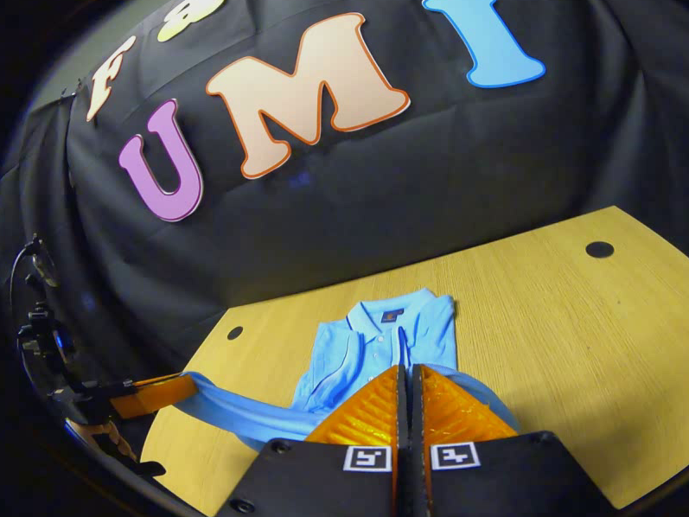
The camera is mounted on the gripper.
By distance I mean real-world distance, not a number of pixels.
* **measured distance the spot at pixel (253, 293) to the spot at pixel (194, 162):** 0.402 m
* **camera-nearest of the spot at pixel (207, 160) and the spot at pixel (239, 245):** the spot at pixel (207, 160)
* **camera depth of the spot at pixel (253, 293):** 0.716 m
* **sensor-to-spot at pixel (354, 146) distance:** 0.468 m
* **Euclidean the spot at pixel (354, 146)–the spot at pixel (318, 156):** 0.072 m
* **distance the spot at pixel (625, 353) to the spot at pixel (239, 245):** 0.759 m
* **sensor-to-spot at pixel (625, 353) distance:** 0.176 m
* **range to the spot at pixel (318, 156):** 0.488 m
